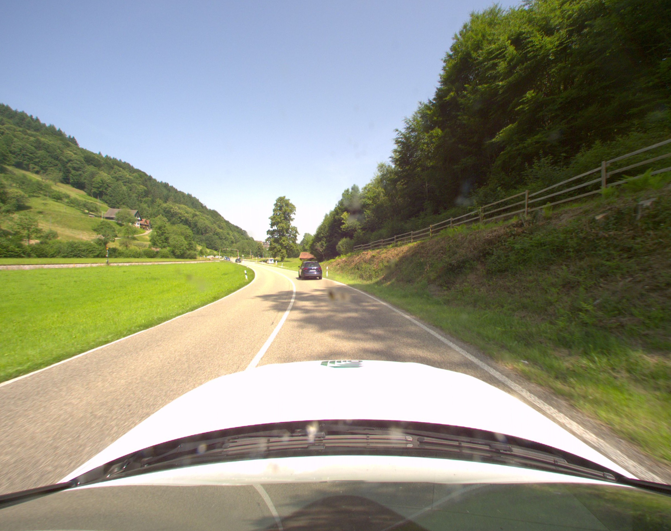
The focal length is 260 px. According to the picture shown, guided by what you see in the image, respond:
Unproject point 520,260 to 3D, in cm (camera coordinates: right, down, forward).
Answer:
(550, -17, 760)

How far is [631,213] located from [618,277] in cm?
161

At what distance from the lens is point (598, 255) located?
5402 mm

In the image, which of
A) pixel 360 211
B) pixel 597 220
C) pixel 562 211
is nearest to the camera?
pixel 597 220

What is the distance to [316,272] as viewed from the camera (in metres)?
21.7

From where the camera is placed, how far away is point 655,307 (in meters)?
3.83

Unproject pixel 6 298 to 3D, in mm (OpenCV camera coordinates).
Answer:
(-22986, 2279, 18264)

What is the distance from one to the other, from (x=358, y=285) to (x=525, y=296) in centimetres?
1050

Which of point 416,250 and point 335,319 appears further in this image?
point 416,250

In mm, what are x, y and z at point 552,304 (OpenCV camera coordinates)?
(4650, 810, 5466)

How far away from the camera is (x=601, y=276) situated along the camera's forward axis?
499 centimetres

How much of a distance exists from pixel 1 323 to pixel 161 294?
32.2 ft

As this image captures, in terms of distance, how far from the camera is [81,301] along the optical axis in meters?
18.7

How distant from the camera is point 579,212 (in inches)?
288

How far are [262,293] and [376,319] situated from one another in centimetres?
871

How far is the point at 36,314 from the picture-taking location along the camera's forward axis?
14.5 metres

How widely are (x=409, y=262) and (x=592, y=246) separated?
34.9ft

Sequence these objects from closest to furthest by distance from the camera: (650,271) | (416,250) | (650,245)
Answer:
(650,271)
(650,245)
(416,250)

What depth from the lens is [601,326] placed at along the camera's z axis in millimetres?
4175

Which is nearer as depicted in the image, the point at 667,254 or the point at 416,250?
the point at 667,254

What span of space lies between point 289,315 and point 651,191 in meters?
8.99

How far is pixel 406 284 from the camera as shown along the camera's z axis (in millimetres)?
13932

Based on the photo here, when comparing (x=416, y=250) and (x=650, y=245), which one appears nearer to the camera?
(x=650, y=245)
